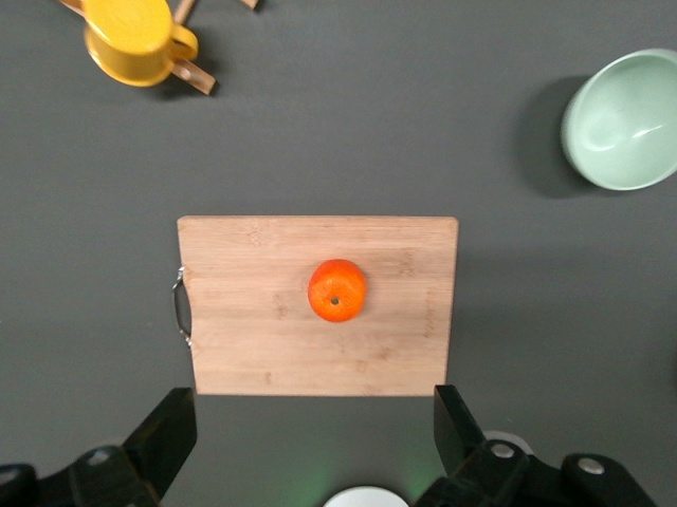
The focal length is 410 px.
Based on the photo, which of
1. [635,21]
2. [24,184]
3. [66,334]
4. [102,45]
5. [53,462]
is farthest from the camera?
[53,462]

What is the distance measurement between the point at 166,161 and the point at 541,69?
436 mm

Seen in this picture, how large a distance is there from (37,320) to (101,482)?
0.555 metres

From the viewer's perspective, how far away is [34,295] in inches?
20.49

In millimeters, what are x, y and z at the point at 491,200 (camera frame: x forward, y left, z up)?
(487, -178, 69)

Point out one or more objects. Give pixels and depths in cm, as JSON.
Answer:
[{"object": "small bright-orange fruit", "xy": [339, 290], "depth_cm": 44.6}, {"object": "bamboo board", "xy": [243, 317], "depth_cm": 51.7}]

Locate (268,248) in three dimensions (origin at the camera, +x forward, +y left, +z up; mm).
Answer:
(493, 88, 11)

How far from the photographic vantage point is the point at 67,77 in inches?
17.80

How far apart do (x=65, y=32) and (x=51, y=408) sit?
1.581ft

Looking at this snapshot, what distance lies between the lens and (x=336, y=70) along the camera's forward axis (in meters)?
0.450

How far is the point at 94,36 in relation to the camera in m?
0.344

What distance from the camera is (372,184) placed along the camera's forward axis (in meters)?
0.483

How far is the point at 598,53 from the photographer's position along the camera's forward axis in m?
0.444

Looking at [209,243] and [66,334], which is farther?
[66,334]

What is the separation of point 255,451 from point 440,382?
28.0 cm

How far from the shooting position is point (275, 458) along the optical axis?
58.4 cm

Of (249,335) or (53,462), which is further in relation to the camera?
(53,462)

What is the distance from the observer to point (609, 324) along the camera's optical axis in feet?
1.734
